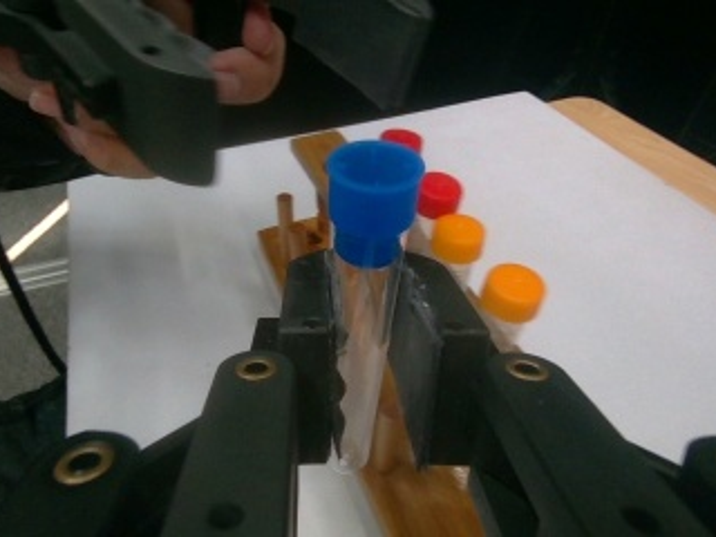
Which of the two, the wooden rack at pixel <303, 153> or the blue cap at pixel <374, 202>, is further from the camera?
wooden rack
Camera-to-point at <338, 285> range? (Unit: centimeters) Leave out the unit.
7.8
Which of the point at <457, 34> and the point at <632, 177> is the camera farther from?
point at <457, 34>
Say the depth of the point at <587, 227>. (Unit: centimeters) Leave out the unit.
40.4
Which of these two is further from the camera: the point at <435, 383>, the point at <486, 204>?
point at <486, 204>
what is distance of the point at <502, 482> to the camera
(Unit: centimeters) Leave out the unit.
7.4
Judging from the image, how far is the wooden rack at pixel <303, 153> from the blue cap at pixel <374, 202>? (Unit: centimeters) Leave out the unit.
26.3
